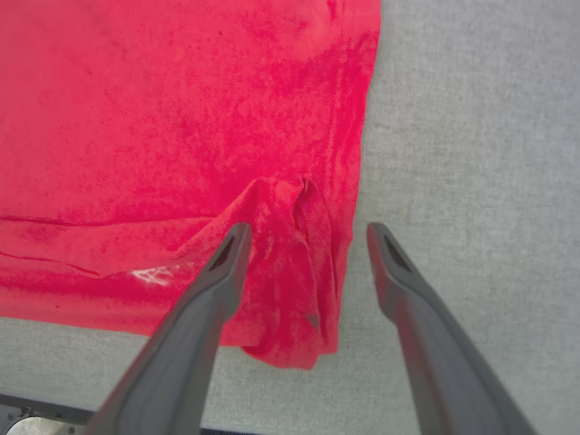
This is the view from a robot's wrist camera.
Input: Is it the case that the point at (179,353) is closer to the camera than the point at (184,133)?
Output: Yes.
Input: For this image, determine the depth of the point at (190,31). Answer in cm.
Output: 14.4 centimeters.
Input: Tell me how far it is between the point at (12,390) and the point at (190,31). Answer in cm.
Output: 20.7 centimeters.
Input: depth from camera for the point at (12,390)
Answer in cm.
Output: 15.5 centimeters.
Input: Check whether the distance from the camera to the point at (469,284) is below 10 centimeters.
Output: No.
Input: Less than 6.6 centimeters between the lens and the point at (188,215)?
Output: No.
